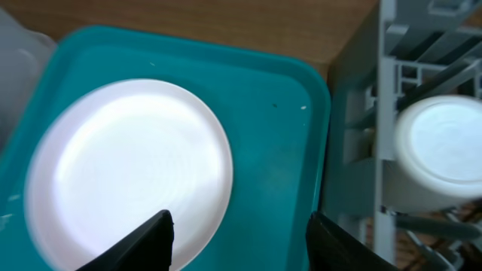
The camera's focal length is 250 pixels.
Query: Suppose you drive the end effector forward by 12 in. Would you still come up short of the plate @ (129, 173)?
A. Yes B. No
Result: B
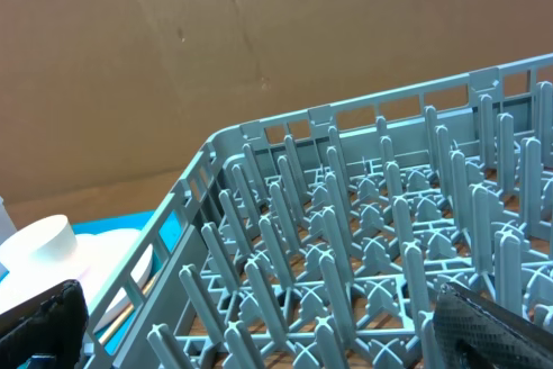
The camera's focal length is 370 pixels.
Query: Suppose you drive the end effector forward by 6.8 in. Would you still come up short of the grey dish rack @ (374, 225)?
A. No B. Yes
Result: B
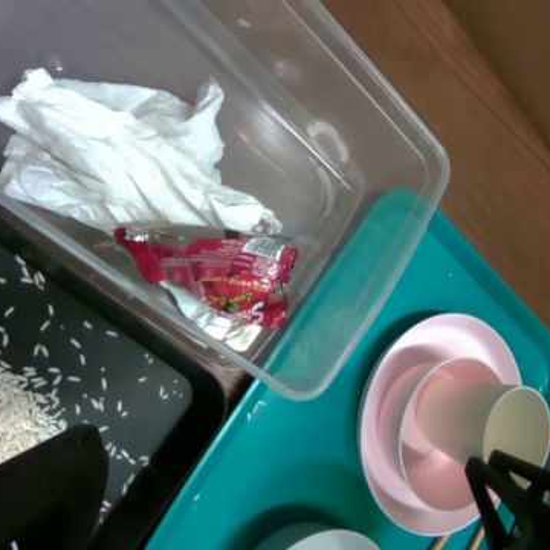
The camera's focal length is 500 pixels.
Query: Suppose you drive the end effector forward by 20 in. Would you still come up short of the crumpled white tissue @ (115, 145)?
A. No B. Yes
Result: A
